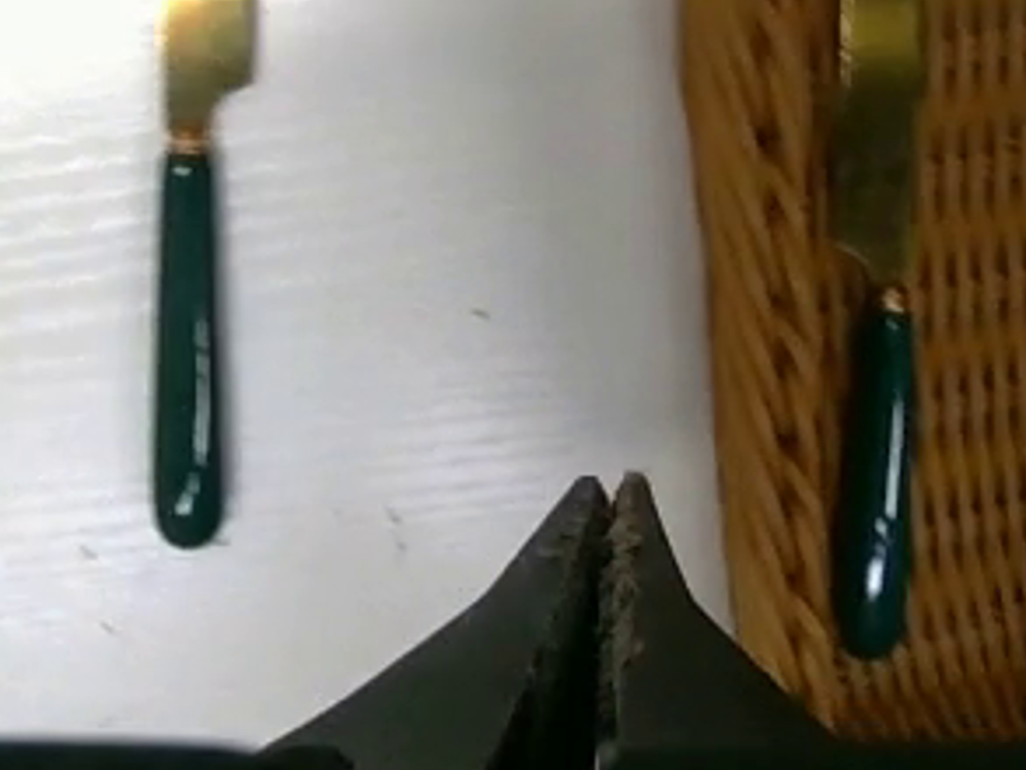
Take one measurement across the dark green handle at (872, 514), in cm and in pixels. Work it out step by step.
Real size ≈ 8.0 cm
Edges: (868, 659), (878, 299)
Size in pixels = √((878 - 868)² + (659 - 299)²) = 360 px
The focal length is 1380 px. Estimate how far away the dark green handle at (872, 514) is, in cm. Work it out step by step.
Depth = focal length × real size / size in pixels = 1380 × 8.0 / 360 = 30.7 cm
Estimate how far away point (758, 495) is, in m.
0.241
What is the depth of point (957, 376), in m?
0.298
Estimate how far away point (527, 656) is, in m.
0.095
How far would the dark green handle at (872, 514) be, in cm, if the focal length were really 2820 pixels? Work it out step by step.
Depth = focal length × real size / size in pixels = 2820 × 8.0 / 360 = 62.7 cm
